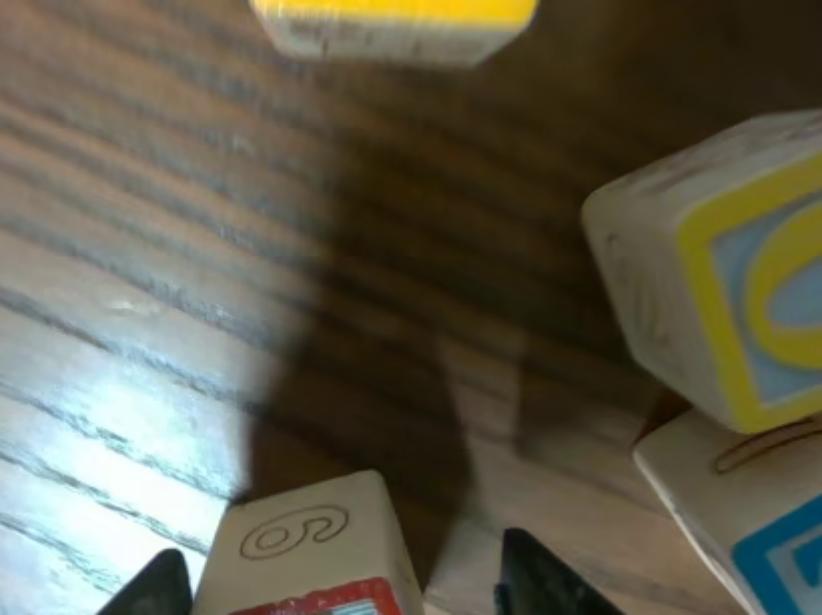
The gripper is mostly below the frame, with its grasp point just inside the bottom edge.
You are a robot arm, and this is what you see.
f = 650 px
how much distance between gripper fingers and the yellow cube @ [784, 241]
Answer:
Roughly 73 millimeters.
